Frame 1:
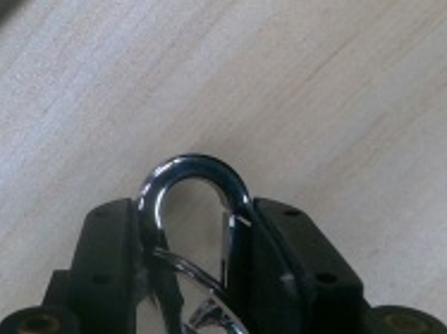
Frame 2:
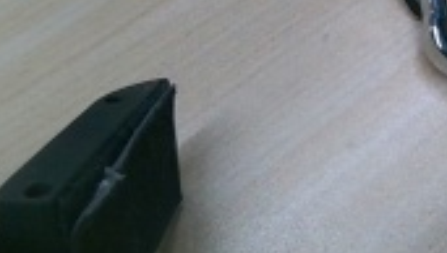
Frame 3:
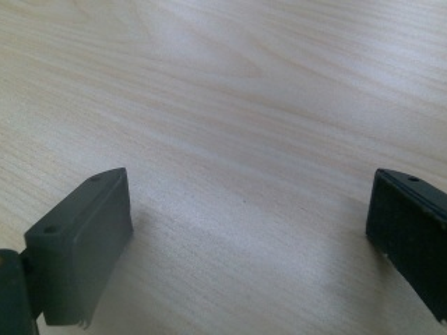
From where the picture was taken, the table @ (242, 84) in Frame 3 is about 0.167 meters away.
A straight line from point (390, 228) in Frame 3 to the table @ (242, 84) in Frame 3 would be 0.108 meters long.
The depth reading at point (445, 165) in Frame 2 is 0.101 meters.
